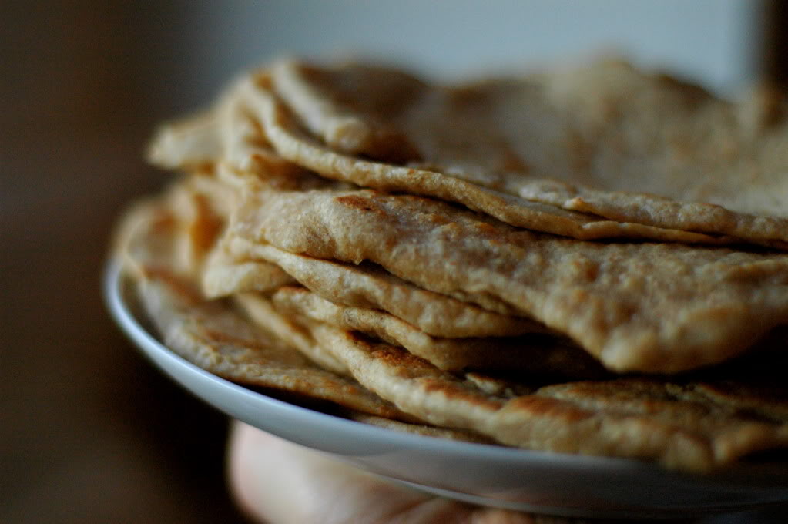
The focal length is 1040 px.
[request] hey which is further back, pixel column 544, row 365 or pixel column 174, row 301
[reply] pixel column 174, row 301
[request] Along the viewing direction, how far away is the flatbread near column 438, row 183?
[reply] 26.1 centimeters
[request] i need the depth for pixel column 525, row 222
[reply] 25.5 centimeters
[request] How far off is pixel column 174, row 301 from the flatbread near column 438, row 183?
[reply] 9.4 centimeters
[request] Give me the range from the camera to pixel column 437, row 261.
[reply] 24.1 centimeters
